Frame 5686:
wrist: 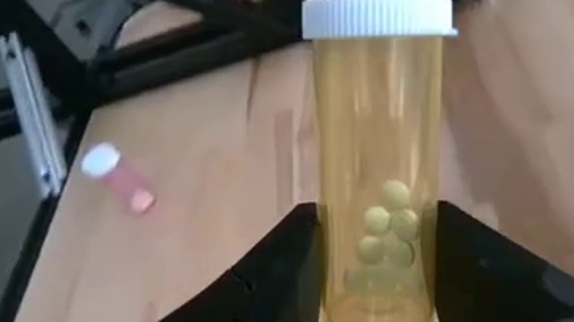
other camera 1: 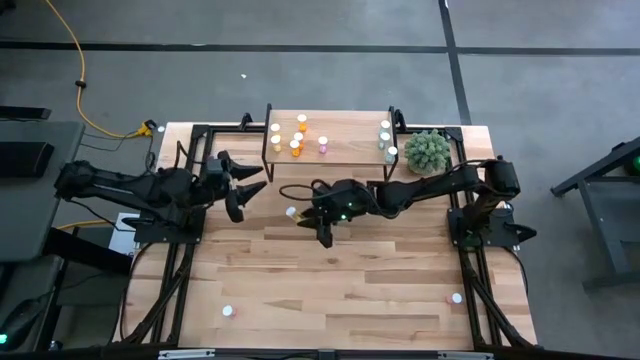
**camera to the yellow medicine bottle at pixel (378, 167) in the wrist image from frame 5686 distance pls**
~93 mm.

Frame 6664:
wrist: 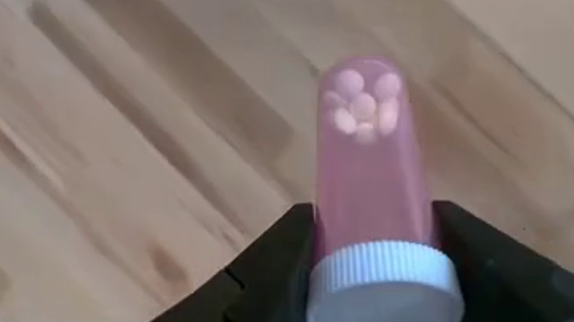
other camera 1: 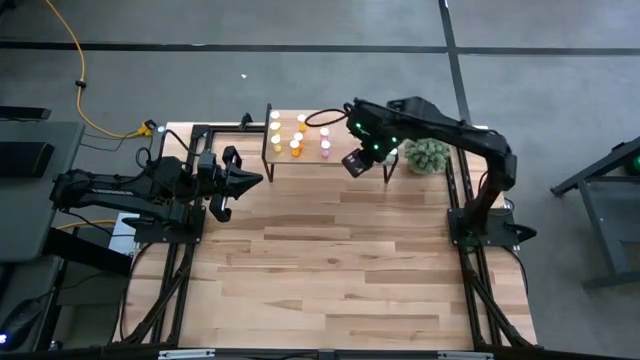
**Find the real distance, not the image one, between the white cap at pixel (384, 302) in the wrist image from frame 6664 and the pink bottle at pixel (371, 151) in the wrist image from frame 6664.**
~28 mm.

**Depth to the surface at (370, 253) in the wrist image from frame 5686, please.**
~95 mm.

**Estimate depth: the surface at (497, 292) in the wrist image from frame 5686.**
~69 mm.

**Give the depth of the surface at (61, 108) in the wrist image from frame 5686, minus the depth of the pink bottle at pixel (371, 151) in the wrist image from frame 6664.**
454 mm.

